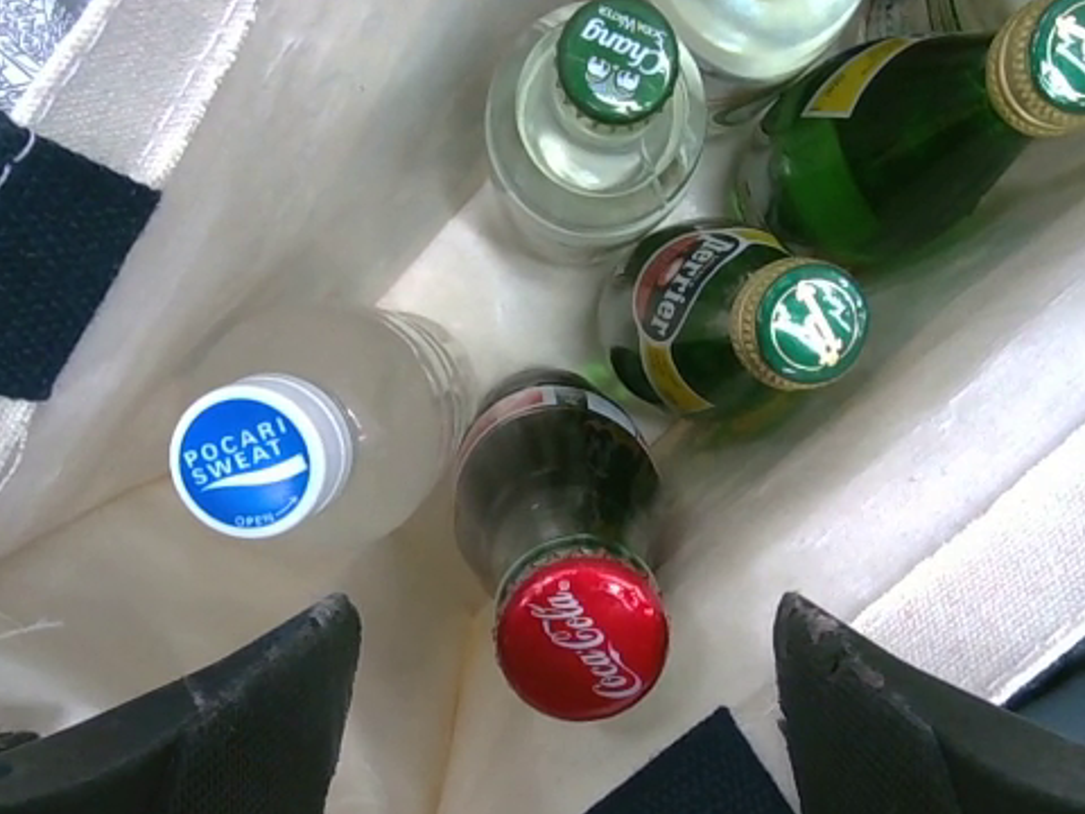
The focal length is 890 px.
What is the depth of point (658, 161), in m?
0.233
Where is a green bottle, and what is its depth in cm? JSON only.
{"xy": [882, 145], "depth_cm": 24.2}
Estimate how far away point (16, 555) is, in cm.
18.6
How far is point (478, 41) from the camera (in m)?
0.240
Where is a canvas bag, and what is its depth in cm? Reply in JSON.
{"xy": [1070, 394], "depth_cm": 15.4}
